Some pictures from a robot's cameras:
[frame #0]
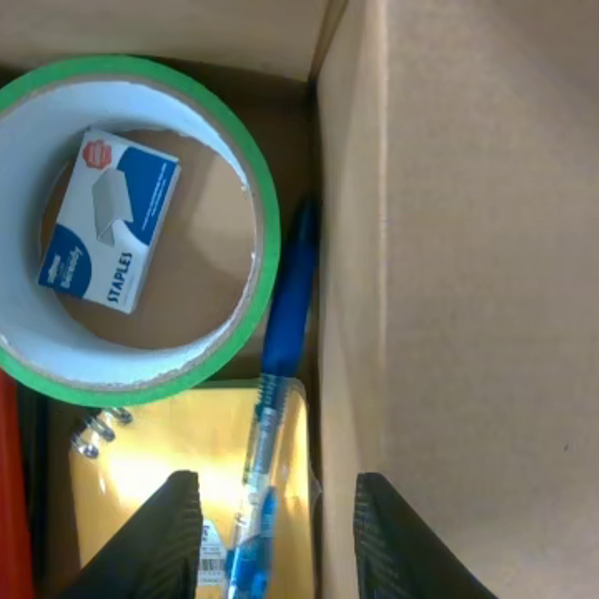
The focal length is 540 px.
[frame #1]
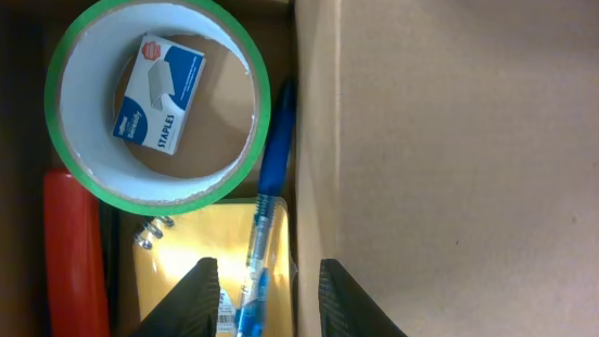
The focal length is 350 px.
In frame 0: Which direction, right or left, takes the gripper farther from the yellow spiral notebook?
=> right
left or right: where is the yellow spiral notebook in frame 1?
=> left
